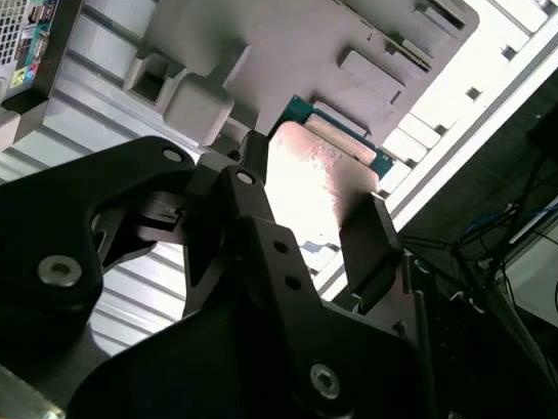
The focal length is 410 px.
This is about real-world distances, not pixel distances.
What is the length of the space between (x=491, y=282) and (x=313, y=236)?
3.644ft

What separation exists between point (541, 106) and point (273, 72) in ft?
3.797

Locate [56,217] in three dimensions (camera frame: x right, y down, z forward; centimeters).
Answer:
(-4.1, 0.2, 7.6)

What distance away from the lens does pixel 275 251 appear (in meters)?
0.087

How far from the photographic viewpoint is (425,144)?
36.9 centimetres

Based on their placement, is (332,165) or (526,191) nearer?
(332,165)

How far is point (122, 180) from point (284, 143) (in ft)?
0.211

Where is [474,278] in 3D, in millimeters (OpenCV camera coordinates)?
(570, 200, 1171)

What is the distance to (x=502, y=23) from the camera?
1.027 feet

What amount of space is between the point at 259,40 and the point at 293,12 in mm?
33

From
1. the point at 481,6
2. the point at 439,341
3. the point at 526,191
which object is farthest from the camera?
the point at 526,191

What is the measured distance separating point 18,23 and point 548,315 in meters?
1.708

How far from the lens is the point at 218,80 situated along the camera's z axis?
22.6 centimetres

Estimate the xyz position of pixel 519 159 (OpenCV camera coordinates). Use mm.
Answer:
(760, -159, 1263)

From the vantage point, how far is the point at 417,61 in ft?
0.993

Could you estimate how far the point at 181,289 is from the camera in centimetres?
47.5

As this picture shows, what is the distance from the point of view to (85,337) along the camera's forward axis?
0.069 metres

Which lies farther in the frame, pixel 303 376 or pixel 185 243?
pixel 185 243

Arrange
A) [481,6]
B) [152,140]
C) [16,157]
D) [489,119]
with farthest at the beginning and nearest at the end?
1. [16,157]
2. [489,119]
3. [481,6]
4. [152,140]

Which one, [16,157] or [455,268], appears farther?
[455,268]

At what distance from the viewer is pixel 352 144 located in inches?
5.72

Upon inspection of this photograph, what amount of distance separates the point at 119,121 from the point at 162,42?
0.282 ft

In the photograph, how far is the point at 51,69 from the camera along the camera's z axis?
327mm
